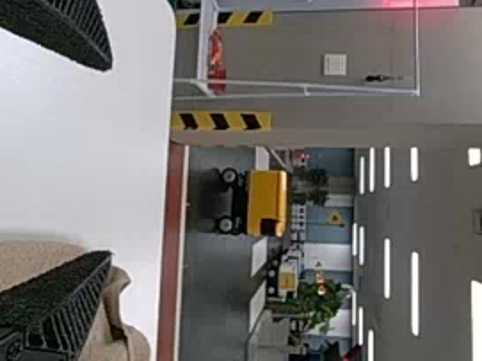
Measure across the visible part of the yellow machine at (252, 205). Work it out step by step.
Physical size ≈ 68.2 cm
Opposite edges: (252, 233), (254, 171)
Size in the image = √((254 - 252)² + (233 - 171)²) = 62 px
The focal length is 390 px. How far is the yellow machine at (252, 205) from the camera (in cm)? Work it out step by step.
Depth = focal length × physical size / size in the image = 390 × 68.2 / 62 = 429.0 cm
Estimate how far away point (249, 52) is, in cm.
229.5
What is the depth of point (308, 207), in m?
10.905
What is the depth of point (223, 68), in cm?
215.5
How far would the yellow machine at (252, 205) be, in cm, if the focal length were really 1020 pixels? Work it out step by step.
Depth = focal length × physical size / size in the image = 1020 × 68.2 / 62 = 1122.0 cm
